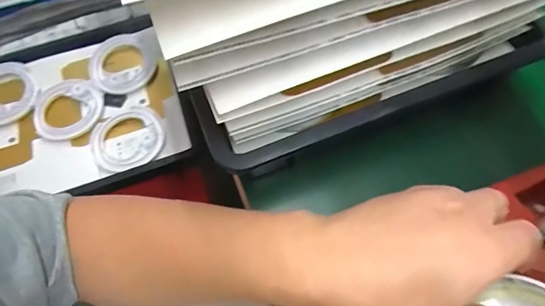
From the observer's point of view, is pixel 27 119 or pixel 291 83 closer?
pixel 291 83

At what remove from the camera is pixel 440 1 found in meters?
0.264

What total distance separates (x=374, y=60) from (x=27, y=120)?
26.54 inches

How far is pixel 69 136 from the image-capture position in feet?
2.185

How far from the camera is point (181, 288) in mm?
256

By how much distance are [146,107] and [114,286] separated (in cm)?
47.0

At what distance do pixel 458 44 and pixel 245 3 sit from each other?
0.202 m

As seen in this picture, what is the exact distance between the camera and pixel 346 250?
19.2cm

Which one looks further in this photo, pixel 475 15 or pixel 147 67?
pixel 147 67

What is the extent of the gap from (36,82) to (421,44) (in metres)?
0.749

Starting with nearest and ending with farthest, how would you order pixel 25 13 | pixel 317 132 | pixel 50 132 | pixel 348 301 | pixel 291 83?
1. pixel 348 301
2. pixel 291 83
3. pixel 317 132
4. pixel 50 132
5. pixel 25 13

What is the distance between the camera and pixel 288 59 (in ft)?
0.863

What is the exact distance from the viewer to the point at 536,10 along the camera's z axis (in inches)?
12.56

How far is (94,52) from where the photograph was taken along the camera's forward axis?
76.1cm

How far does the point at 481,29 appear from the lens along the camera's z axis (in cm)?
31.0

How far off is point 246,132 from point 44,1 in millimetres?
1154

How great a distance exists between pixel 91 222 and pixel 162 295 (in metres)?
0.076

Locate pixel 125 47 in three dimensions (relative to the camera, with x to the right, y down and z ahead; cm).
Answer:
(-30.1, -21.7, 73.6)

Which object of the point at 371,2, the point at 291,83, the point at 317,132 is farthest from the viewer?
the point at 317,132

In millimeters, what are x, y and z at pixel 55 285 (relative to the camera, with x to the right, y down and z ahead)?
(-159, 97, 263)

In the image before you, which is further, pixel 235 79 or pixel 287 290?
pixel 235 79

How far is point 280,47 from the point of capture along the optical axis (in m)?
0.249

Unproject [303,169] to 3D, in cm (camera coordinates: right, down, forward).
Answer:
(3.5, 1.9, 40.3)
